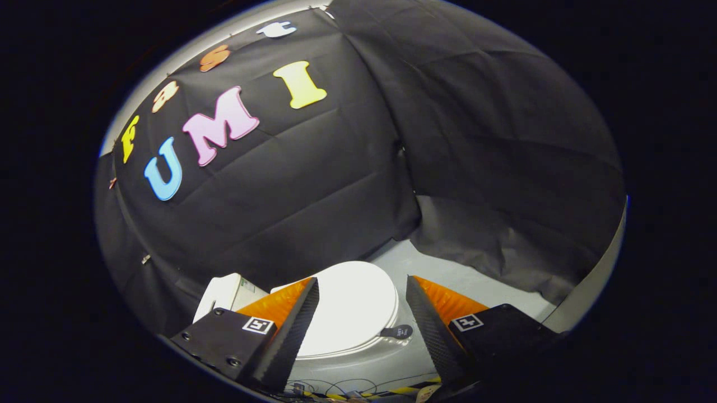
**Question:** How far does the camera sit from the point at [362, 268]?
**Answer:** 49.8 cm

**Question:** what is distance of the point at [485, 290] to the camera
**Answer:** 53.1 cm

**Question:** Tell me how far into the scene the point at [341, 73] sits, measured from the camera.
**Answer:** 58.5 cm

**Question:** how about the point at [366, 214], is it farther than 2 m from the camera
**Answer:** no

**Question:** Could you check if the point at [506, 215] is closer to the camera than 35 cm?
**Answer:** no

